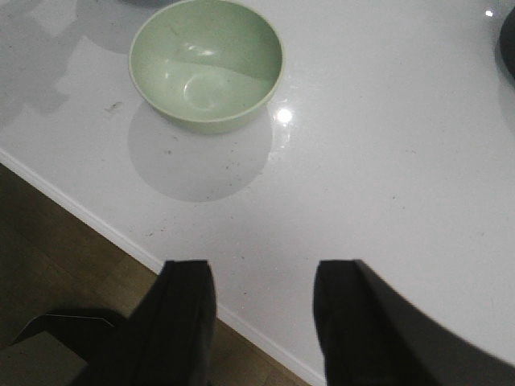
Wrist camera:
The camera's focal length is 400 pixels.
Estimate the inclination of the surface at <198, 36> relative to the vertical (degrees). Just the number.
21
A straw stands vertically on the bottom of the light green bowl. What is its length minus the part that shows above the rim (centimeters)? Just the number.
5.5
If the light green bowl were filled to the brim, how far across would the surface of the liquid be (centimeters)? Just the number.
12.3
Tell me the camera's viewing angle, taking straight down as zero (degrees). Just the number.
21
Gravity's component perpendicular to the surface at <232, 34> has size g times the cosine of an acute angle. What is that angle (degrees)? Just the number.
65
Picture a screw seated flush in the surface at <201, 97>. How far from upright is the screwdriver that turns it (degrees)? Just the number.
4
